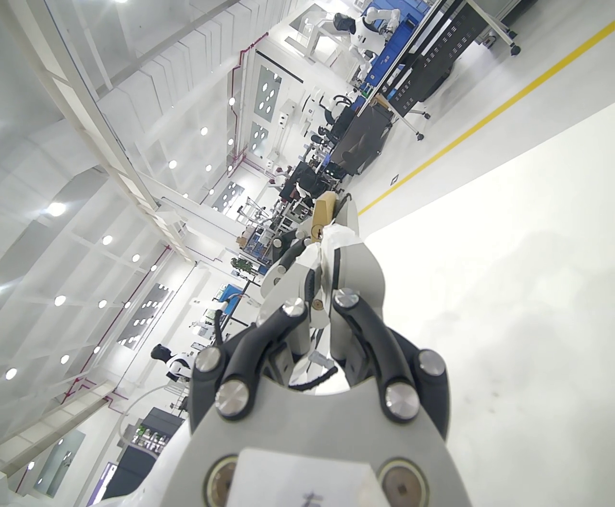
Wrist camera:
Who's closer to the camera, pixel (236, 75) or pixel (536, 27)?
pixel (536, 27)

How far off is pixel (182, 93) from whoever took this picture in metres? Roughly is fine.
3.3

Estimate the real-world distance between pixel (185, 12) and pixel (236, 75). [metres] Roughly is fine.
1.9

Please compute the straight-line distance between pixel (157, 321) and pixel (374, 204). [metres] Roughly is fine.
5.5

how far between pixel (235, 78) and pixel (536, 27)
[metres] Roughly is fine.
5.0

